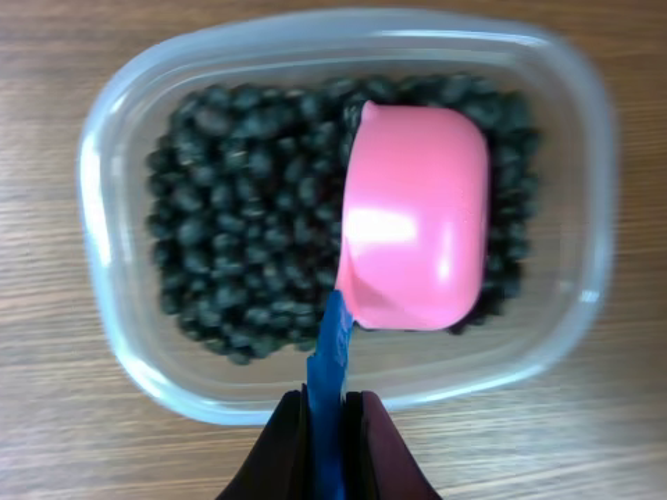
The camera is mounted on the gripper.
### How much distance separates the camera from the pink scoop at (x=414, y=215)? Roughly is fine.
Roughly 0.13 metres from the viewpoint.

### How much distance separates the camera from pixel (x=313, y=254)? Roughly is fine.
Roughly 0.15 metres from the viewpoint.

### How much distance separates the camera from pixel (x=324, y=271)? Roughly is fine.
Roughly 0.16 metres from the viewpoint.

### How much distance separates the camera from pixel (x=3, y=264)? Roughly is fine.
Roughly 0.19 metres from the viewpoint.

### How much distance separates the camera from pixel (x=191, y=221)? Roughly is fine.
Roughly 0.15 metres from the viewpoint.

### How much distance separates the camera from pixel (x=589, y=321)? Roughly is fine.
Roughly 0.24 metres from the viewpoint.

